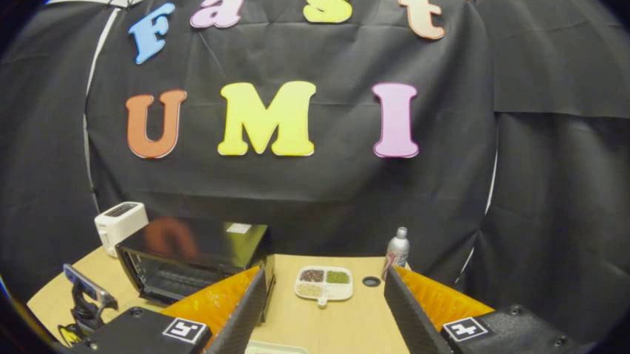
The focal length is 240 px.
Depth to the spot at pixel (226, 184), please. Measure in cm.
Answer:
80.0
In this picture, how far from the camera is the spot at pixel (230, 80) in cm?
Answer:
73.7
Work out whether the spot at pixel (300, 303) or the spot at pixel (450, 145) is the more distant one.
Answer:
spot at pixel (450, 145)
